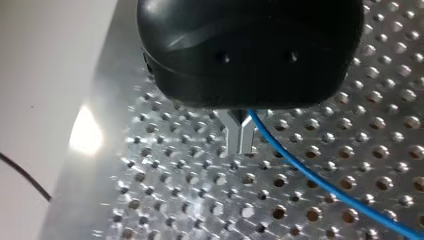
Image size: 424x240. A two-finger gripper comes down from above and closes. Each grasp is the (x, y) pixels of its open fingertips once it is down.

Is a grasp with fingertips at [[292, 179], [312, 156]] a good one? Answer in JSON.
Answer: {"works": true}

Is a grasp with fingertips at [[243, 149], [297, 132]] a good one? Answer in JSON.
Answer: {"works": true}

